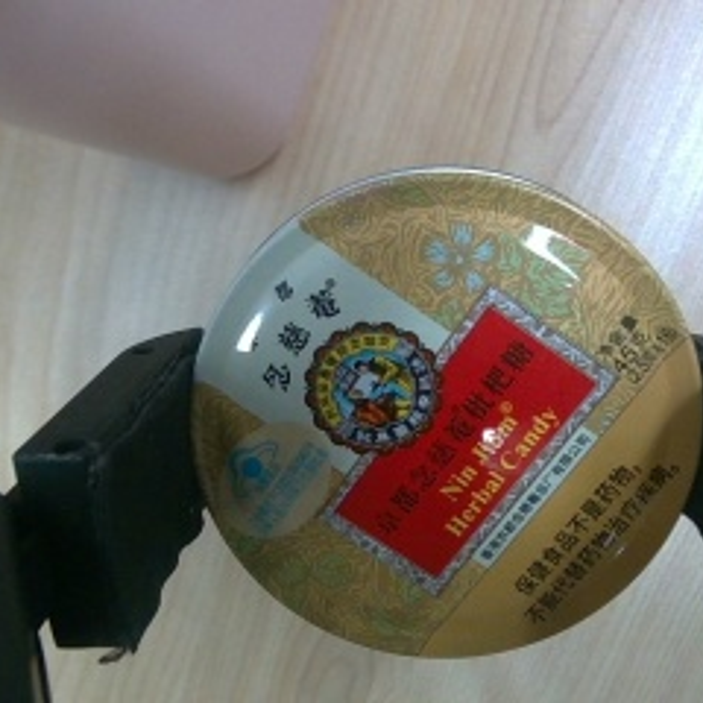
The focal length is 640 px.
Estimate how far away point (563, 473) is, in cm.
8.4
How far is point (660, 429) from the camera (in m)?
0.084
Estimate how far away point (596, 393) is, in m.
0.082
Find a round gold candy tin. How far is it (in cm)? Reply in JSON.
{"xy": [449, 388], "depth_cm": 8.2}
